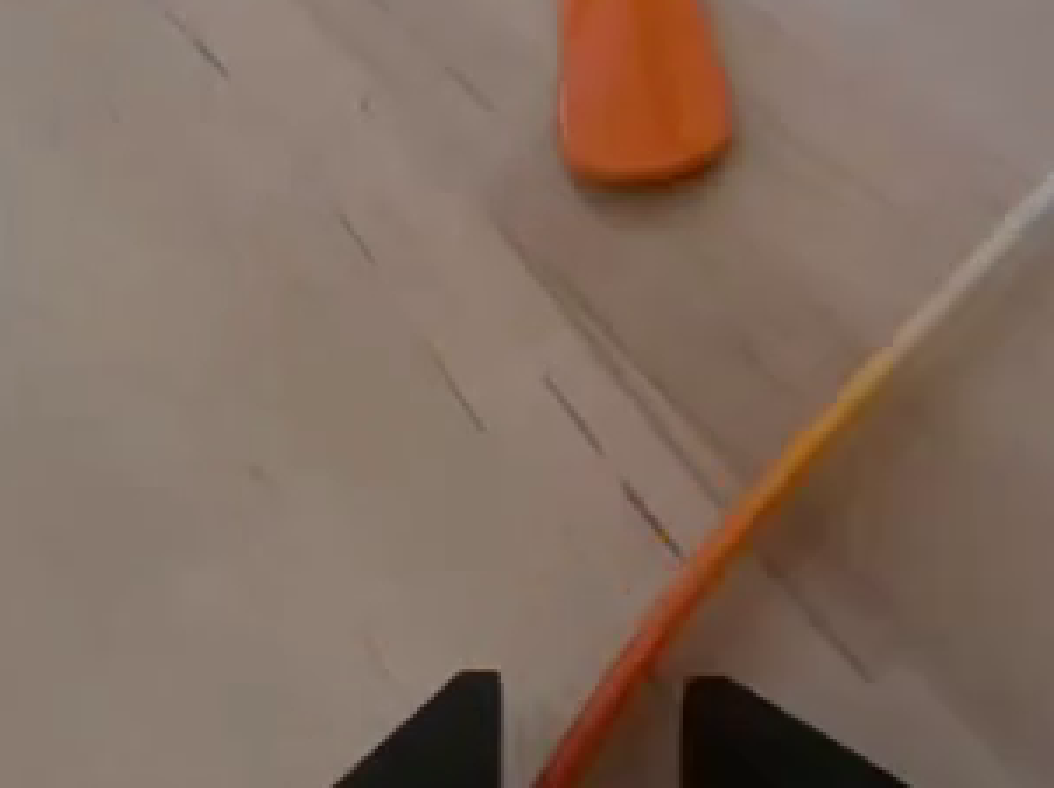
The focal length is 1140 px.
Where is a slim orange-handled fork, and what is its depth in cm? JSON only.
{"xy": [646, 124], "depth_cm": 13.3}
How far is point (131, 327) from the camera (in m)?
0.143
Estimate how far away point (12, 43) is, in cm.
16.3
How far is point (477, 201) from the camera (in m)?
0.137
